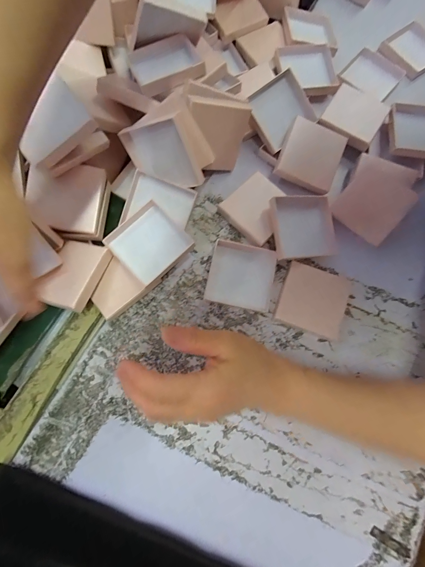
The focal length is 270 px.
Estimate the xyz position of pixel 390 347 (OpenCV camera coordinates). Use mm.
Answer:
(208, 75, 316)

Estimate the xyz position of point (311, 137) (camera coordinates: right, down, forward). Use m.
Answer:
(0.127, -0.188, 0.349)

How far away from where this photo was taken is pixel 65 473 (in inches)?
10.68

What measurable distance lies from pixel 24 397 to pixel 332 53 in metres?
0.612

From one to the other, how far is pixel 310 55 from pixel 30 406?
0.586 meters

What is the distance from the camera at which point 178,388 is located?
0.187 meters

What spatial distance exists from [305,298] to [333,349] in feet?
0.221

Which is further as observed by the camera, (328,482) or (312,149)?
(312,149)

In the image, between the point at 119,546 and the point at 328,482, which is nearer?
the point at 119,546

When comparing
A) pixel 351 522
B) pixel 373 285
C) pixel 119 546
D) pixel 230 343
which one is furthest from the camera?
pixel 373 285

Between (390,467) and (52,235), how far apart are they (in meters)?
0.436

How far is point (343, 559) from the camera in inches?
10.53

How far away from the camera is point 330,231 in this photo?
1.122 ft

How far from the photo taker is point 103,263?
0.978 feet

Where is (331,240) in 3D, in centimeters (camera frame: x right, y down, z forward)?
(15.1, -5.5, 34.2)

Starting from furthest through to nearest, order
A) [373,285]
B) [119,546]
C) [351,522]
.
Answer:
[373,285] → [351,522] → [119,546]

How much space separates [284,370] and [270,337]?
0.096 metres

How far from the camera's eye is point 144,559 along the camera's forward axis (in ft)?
0.757

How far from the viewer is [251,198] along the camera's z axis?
0.342m

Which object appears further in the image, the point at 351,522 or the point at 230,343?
the point at 351,522

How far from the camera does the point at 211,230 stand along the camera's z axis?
34.5 centimetres

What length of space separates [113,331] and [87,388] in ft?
0.213

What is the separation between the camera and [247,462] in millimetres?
282
